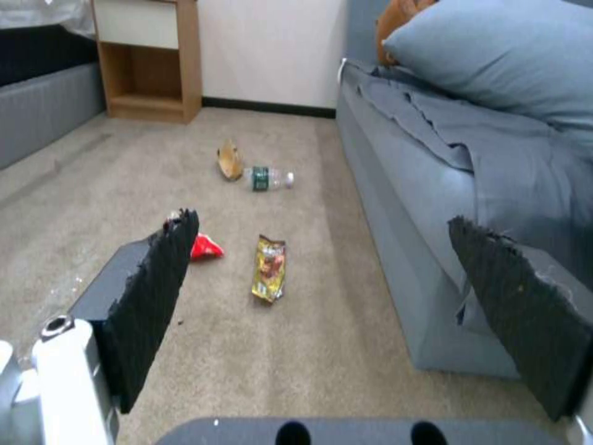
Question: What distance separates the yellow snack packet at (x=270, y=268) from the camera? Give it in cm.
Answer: 76.3 centimetres

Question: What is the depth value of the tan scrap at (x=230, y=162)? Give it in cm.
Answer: 114.9 centimetres

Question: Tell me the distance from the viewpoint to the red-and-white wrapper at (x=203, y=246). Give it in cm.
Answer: 75.7 centimetres

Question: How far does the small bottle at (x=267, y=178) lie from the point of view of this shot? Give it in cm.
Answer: 106.9 centimetres

